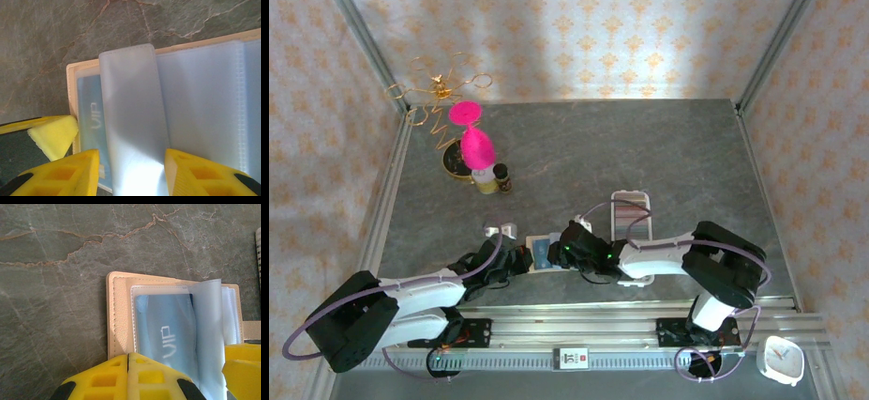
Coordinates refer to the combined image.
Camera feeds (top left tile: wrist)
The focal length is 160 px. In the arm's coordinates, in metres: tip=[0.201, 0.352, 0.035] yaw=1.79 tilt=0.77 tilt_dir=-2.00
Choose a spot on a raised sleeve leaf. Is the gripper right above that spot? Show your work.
Raised sleeve leaf: pixel (130, 102)
Where the gripper would land: (132, 156)
Error right in the picture ≈ 0.000 m
Error up in the picture ≈ 0.032 m
Picture right, in the arm's axes = (cos(yaw), sin(yaw)) = (cos(1.79), sin(1.79)) = (-0.217, 0.976)
Picture up, in the arm's axes = (-sin(yaw), cos(yaw)) = (-0.976, -0.217)
Move = error right × picture right + error up × picture up = 0.000 × (-0.217, 0.976) + 0.032 × (-0.976, -0.217) = (-0.031, -0.007) m
Target = tip + move = (0.201, 0.352) + (-0.031, -0.007) = (0.170, 0.345) m
Length of the move = √((-0.031)² + (-0.007)²) = 0.032 m
Lined up (within 0.02 m)? 0.032 ≥ 0.02, so no
